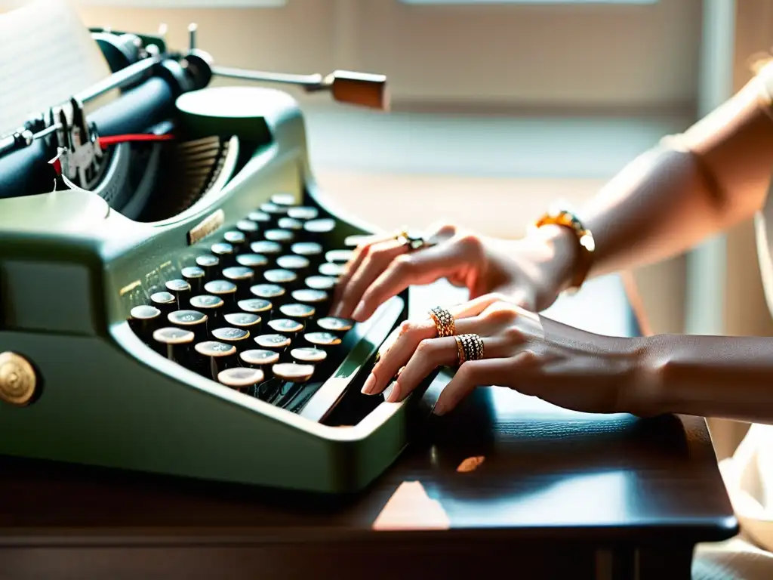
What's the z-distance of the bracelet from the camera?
133.6 cm.
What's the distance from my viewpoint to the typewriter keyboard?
113.6 cm.
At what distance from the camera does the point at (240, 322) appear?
109.8 cm.
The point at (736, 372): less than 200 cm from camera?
Yes.
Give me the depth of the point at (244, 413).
97.9 cm.
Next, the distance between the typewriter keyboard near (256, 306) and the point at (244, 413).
17.0 cm.
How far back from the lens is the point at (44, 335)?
100.2 cm.
